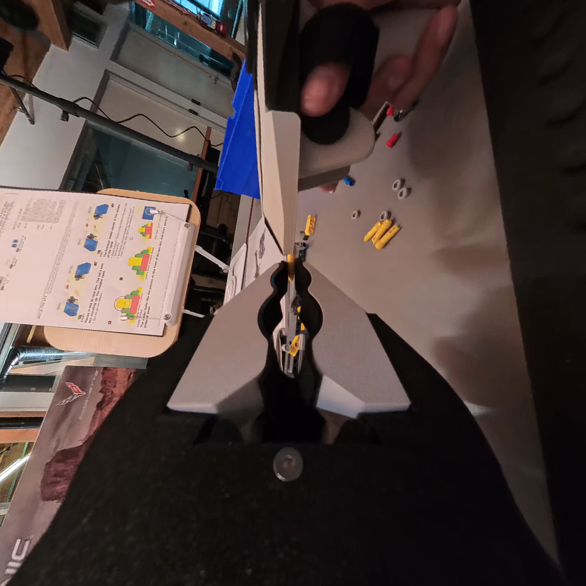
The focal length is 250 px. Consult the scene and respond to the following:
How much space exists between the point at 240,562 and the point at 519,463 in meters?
0.12

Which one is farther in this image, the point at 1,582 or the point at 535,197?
the point at 1,582

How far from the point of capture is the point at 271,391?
0.07 m

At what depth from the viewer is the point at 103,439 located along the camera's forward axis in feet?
0.19

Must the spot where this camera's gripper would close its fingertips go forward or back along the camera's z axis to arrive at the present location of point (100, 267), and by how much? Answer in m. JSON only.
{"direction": "forward", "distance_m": 0.335}

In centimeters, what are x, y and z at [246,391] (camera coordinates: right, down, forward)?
(-1.3, 2.7, 6.8)

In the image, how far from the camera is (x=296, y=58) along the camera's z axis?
99 millimetres

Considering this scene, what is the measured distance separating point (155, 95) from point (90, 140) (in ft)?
4.44

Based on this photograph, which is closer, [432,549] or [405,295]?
[432,549]

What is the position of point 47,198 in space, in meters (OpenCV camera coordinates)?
(-0.520, -0.200, 0.520)

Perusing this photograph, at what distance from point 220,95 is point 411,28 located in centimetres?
611.8

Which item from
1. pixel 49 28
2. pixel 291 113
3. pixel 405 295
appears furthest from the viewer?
pixel 49 28

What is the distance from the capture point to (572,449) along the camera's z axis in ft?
0.24

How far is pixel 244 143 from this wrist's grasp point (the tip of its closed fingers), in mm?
335

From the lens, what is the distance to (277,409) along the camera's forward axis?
0.23 metres

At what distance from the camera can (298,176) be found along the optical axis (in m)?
0.12

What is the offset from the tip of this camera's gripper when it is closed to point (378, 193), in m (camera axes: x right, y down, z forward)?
(0.071, -0.069, 0.053)

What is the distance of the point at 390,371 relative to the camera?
0.242 ft

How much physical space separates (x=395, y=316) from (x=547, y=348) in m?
0.09

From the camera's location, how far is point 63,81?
352.1cm

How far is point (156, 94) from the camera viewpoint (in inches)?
162.65

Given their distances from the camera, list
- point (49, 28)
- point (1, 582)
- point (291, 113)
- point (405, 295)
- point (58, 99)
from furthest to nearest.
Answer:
1. point (49, 28)
2. point (58, 99)
3. point (1, 582)
4. point (405, 295)
5. point (291, 113)

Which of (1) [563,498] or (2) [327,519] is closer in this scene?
(2) [327,519]

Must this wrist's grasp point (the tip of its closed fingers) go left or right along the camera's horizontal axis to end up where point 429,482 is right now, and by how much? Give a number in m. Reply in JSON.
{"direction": "right", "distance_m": 0.026}

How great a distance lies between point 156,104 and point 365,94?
223.19 inches

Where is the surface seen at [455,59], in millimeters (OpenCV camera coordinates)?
(107, -154, 162)

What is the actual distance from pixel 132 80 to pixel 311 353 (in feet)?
19.10
